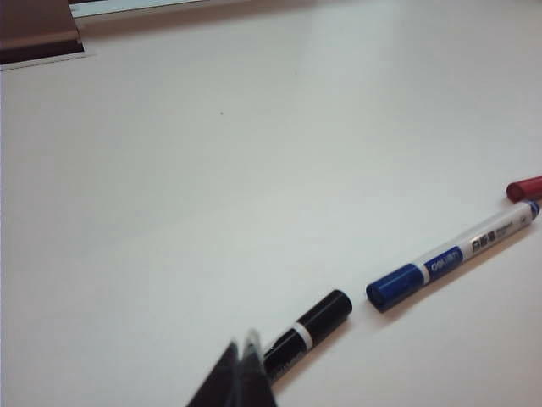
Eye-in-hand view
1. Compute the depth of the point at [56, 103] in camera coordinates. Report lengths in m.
0.390 metres
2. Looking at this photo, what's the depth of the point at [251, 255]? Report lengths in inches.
9.8 inches
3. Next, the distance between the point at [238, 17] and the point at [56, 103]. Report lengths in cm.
31.1 centimetres
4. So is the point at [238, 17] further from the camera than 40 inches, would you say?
no
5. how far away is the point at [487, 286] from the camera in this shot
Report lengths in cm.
23.2 centimetres
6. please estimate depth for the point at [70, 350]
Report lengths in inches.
7.9 inches
